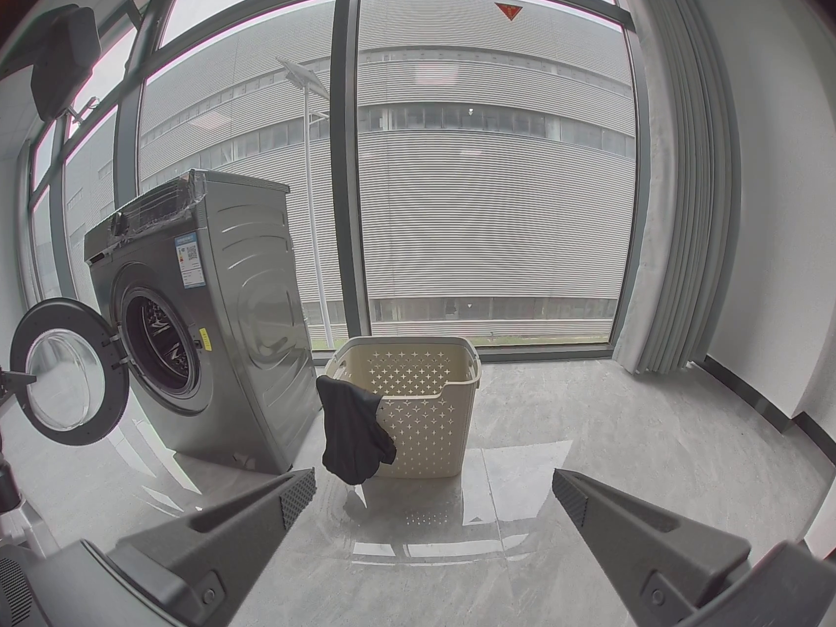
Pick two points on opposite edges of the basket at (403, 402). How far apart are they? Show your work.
Actual size ≈ 42.0 cm
Opposite edges: (403, 336), (403, 477)
Apparent size = 477 - 336 = 141 px
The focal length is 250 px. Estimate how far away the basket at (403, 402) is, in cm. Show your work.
Distance = focal length * actual size / apparent size = 250 * 42.0 / 141 = 74.5 cm
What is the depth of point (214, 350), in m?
0.476
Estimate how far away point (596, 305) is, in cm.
129.5
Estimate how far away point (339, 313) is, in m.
1.251
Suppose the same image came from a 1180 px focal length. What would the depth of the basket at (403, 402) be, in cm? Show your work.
Distance = focal length * actual size / apparent size = 1180 * 42.0 / 141 = 351.5 cm
